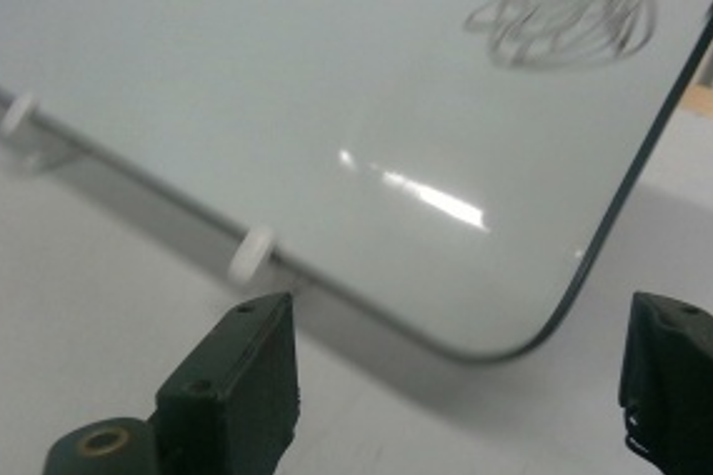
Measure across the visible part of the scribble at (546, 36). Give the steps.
Real span ≈ 5.7 cm
Endpoints: (486, 36), (651, 36)
Span in the image = 651 - 486 = 165 px
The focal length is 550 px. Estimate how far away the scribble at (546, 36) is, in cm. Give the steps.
Distance = focal length × real span / span in the image = 550 × 5.7 / 165 = 19.0 cm
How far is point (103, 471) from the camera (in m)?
0.062
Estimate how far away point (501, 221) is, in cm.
18.8
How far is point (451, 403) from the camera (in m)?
0.210
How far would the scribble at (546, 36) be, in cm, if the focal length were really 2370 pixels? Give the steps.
Distance = focal length × real span / span in the image = 2370 × 5.7 / 165 = 81.9 cm
